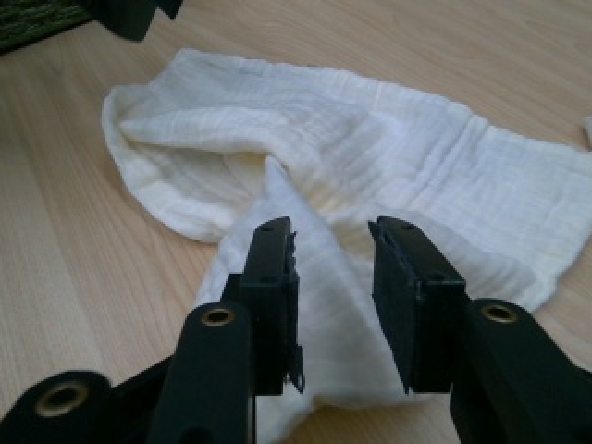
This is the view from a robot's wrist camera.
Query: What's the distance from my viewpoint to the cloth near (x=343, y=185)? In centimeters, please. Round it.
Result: 19 centimeters
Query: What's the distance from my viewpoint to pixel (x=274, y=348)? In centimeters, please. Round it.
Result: 7 centimeters
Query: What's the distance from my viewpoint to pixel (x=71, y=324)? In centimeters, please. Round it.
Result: 18 centimeters
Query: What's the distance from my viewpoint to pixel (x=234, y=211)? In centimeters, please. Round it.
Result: 20 centimeters
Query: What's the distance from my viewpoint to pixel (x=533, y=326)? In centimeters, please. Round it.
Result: 6 centimeters
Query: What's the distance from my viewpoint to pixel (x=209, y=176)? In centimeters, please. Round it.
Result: 21 centimeters
